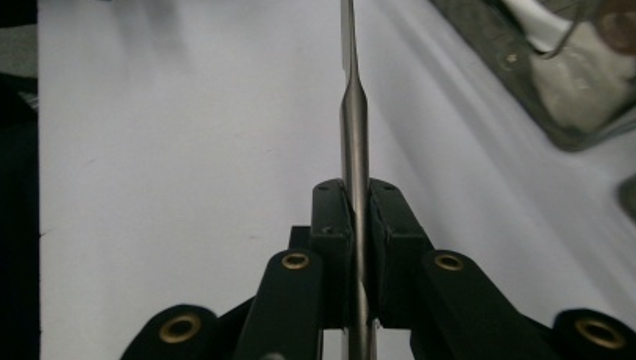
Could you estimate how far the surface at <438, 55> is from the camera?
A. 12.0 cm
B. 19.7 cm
B
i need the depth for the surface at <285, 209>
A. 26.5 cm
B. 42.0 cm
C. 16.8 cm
C
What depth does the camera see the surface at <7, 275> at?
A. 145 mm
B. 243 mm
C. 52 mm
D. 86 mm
B
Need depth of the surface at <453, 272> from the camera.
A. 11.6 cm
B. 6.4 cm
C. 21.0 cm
B
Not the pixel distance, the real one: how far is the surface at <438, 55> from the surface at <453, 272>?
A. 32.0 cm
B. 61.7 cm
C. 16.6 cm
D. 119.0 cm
C
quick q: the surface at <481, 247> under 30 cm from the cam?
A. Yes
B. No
A
